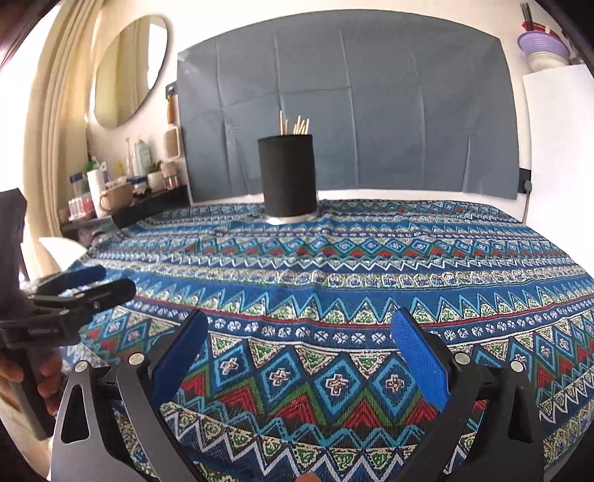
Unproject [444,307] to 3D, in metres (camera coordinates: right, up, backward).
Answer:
(0.134, -0.055, -0.171)

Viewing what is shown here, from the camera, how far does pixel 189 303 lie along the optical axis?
21.4cm

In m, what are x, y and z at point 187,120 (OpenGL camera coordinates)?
(-0.388, 0.453, -0.654)

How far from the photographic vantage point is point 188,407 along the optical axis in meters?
0.107

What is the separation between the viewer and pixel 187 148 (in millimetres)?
699

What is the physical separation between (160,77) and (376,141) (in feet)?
2.786

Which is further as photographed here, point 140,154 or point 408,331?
point 140,154

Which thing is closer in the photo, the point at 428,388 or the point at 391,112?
the point at 428,388

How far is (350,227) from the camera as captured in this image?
375 mm

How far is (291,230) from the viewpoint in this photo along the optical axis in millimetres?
390

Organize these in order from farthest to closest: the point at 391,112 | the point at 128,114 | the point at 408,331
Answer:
the point at 128,114, the point at 391,112, the point at 408,331

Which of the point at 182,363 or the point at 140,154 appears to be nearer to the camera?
the point at 182,363

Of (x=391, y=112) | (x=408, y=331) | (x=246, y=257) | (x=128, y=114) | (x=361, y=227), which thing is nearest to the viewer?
(x=408, y=331)

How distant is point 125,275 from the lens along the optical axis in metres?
0.278

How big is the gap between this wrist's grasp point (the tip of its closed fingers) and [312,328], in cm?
5.3

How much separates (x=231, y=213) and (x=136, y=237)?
0.251 metres

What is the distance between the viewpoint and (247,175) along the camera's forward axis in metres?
0.699

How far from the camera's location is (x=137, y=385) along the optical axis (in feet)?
0.160

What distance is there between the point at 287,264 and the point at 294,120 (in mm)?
501

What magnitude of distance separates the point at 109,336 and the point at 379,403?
0.244 m

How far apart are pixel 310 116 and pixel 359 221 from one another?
0.381 metres

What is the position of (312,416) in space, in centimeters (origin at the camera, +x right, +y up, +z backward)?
(0.9, -9.6, -10.4)

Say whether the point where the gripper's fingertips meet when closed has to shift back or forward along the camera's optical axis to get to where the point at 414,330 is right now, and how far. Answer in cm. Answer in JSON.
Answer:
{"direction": "back", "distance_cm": 4.3}

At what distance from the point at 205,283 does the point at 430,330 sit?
239 mm

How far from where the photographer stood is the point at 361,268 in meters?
0.254

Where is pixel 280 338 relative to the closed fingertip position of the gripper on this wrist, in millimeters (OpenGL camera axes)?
(-13, -34, -39)

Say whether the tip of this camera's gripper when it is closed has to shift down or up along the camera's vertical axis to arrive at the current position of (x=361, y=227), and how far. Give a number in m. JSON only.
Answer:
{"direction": "up", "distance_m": 0.070}
